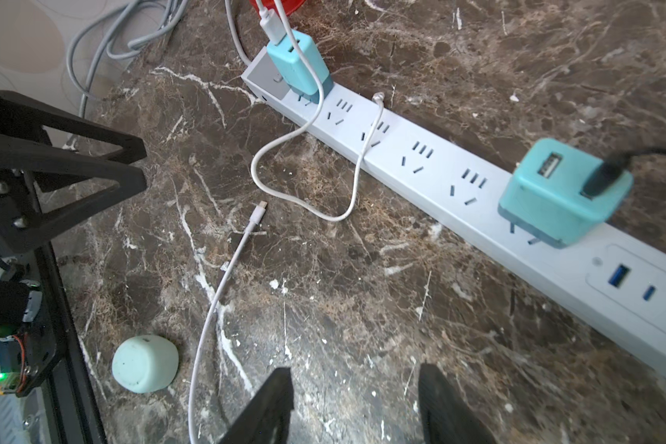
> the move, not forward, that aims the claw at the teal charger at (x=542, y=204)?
8.8 cm right, 4.3 cm up
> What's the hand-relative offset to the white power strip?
14.4 cm right, 0.2 cm up, 4.2 cm forward
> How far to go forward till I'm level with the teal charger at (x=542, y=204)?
5.4 cm
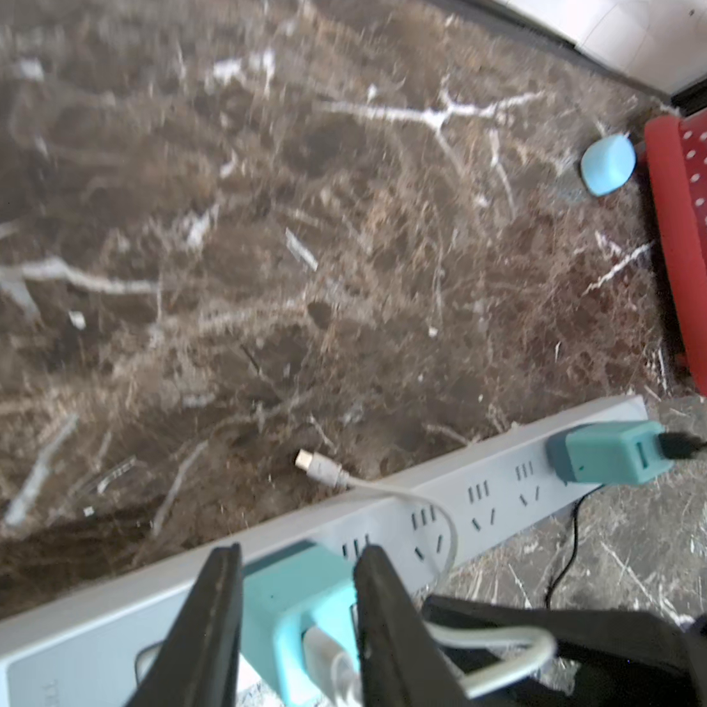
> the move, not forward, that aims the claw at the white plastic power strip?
7.5 cm left, 5.9 cm down
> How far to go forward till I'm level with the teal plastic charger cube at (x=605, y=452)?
11.8 cm
